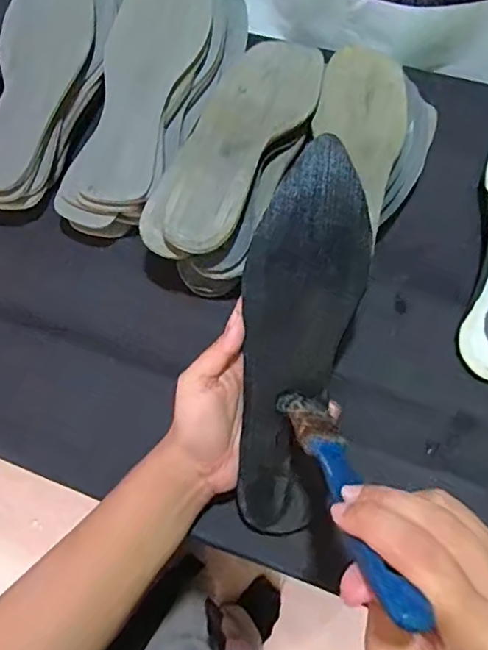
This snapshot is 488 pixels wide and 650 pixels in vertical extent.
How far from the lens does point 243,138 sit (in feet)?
1.363

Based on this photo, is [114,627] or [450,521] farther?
[114,627]

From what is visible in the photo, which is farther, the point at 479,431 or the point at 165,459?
the point at 479,431

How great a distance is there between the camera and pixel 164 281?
17.80 inches

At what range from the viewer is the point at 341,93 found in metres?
0.464

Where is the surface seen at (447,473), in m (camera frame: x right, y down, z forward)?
(0.143, 0.104, 0.398)

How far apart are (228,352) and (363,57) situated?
1.022 ft

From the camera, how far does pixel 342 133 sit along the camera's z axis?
0.456 metres

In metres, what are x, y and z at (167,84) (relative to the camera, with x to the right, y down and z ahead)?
(-0.066, -0.209, 0.442)

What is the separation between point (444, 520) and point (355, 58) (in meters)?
0.402

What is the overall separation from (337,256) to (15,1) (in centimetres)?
41.4

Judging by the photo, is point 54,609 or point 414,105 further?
point 414,105

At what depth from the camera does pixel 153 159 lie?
42.8 cm

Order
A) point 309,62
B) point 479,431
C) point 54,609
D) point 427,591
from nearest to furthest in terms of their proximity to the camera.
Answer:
point 427,591, point 54,609, point 479,431, point 309,62

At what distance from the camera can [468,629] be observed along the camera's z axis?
0.710 ft

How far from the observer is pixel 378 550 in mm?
228

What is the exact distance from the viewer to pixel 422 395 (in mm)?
412

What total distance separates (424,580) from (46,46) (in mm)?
497

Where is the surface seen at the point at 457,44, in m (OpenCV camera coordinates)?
(0.279, -0.368, 0.687)

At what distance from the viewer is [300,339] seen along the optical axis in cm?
35.7

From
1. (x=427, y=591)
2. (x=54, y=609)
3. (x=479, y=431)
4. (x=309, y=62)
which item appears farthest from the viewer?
(x=309, y=62)

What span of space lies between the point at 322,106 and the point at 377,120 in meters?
0.050

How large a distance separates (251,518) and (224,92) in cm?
34.1
